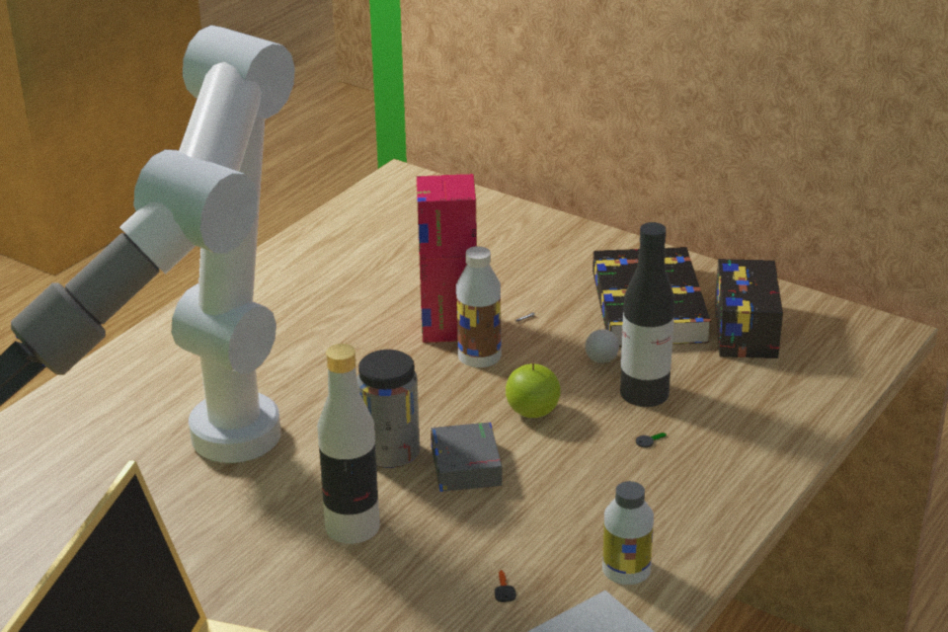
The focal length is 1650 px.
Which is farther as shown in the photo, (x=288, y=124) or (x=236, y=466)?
(x=288, y=124)

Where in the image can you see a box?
(443, 249)

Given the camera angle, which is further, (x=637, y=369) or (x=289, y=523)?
(x=637, y=369)

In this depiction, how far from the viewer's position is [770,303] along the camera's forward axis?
6.737 feet

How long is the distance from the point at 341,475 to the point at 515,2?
2.897 ft

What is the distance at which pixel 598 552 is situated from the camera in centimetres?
176.7

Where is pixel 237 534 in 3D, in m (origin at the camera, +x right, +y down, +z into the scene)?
(-0.259, 0.239, 1.800)

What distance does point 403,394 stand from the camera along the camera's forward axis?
6.038 ft

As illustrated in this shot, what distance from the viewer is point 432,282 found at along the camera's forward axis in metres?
2.07

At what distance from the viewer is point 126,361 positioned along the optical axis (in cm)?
208.8

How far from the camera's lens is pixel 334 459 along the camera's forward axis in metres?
1.73

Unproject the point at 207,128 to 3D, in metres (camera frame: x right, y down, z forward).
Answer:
(-0.263, -0.185, 1.629)

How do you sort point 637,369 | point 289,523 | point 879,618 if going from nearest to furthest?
1. point 289,523
2. point 637,369
3. point 879,618

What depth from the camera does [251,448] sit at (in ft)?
6.23

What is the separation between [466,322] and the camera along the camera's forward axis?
2036 mm

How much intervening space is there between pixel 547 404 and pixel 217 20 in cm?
300.9

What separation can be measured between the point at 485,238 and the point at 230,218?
0.80 meters

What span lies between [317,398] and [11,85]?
1.56 metres
